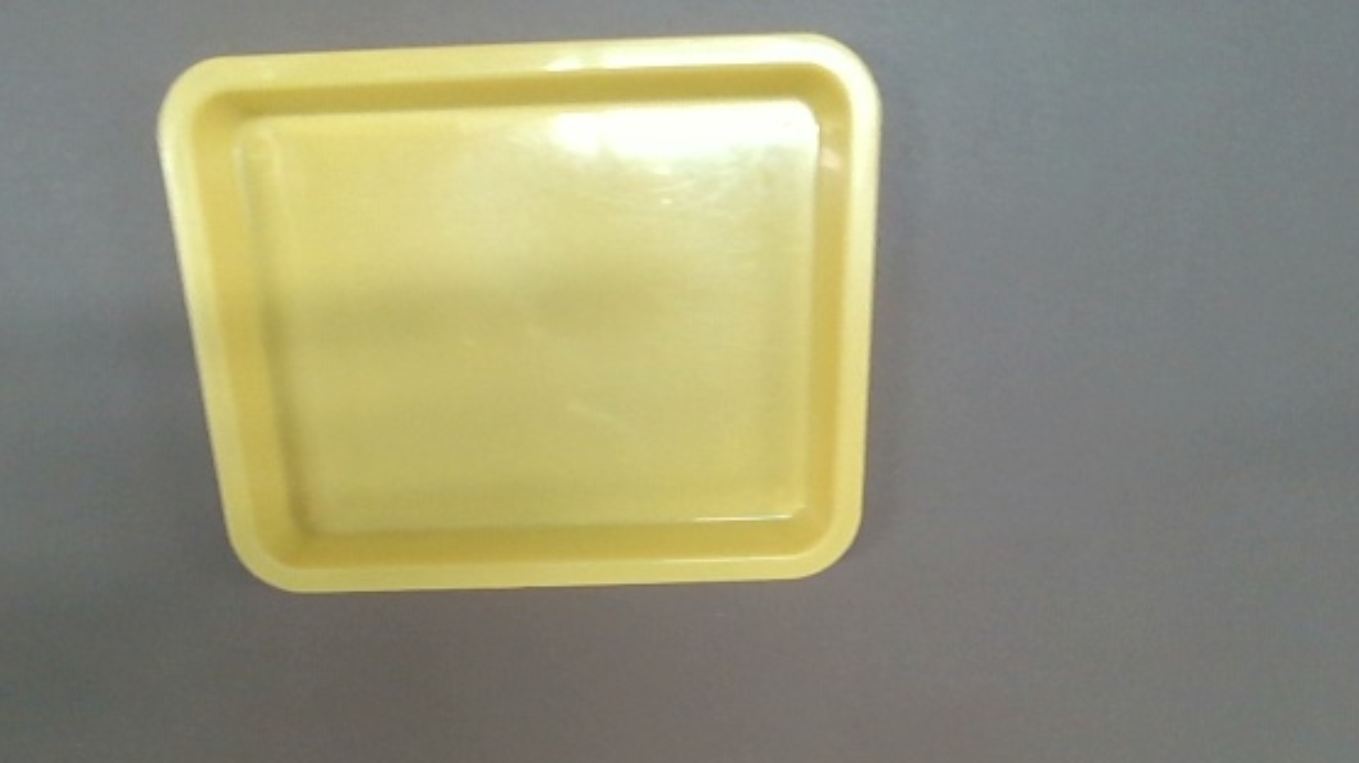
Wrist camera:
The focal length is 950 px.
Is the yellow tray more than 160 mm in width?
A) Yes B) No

A

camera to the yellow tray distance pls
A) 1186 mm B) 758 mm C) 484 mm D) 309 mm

C

